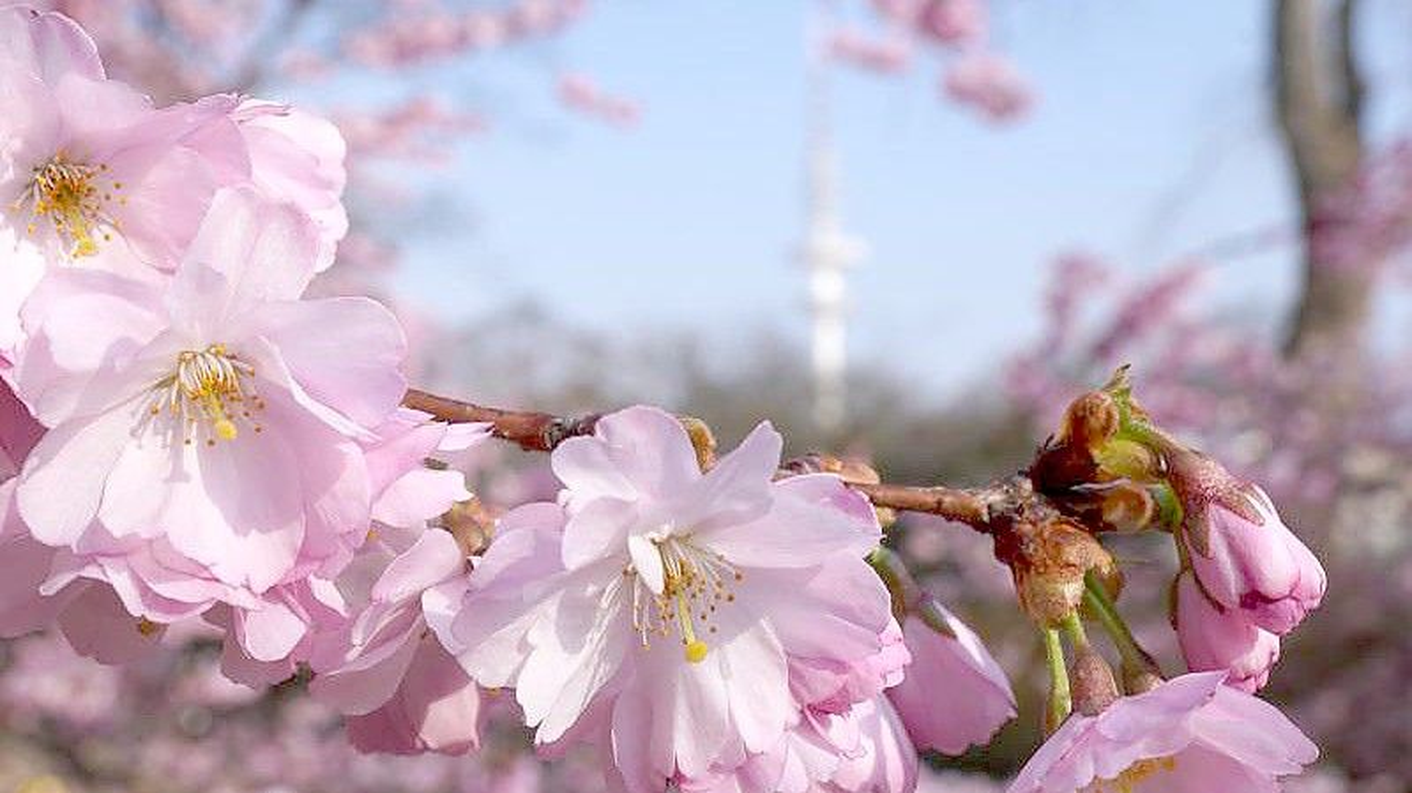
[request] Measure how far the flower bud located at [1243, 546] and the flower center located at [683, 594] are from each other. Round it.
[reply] 5 cm
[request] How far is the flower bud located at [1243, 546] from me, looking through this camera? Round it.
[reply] 21 cm
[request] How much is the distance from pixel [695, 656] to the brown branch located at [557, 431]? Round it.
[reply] 3 cm
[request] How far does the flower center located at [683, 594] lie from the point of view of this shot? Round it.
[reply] 21 cm
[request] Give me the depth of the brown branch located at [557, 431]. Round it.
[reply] 21 cm
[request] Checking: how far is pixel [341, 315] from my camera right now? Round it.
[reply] 20 cm
